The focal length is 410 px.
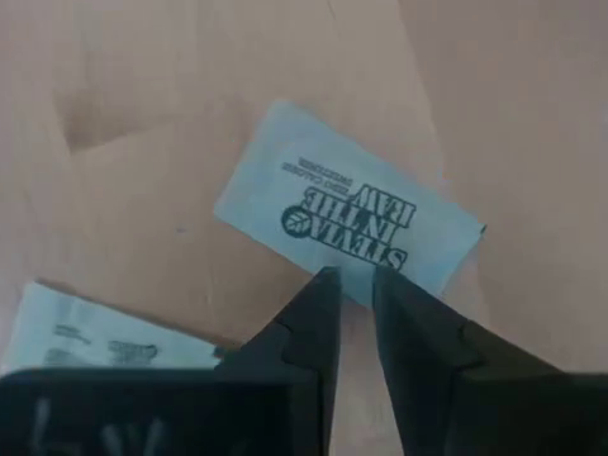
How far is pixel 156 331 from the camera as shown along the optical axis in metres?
0.115

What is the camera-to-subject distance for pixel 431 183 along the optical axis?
0.107 metres

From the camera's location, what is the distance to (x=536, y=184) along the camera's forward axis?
10.5 centimetres

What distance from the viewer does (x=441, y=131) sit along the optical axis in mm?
106

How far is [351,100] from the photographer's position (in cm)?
10.7

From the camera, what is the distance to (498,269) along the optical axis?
107 millimetres

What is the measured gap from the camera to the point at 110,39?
0.110m

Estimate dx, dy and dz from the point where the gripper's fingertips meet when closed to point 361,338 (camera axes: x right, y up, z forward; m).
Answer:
(0.003, -0.013, 0.002)

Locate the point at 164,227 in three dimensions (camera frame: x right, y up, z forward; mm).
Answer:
(-38, 0, 113)

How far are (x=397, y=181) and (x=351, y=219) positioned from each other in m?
0.016

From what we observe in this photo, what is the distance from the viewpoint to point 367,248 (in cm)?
10.9

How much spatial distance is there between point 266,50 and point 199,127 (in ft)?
0.089

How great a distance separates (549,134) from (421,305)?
60 mm

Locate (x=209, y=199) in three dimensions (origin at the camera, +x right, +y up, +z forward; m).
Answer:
(-0.025, 0.008, 0.111)

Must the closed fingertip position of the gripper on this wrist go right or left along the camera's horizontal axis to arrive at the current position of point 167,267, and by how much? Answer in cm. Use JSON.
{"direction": "left", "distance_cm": 5.0}

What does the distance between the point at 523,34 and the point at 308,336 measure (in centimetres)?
9.4

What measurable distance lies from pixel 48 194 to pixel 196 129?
4.6 cm

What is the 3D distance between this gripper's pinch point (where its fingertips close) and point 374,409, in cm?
3.3

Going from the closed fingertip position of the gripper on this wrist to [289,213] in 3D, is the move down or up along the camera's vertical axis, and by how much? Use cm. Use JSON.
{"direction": "up", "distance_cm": 2.1}

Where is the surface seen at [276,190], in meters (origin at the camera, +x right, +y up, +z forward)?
(-0.007, 0.010, 0.110)

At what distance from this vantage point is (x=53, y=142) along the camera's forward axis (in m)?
0.113

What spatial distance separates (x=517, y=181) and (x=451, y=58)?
3.6 centimetres
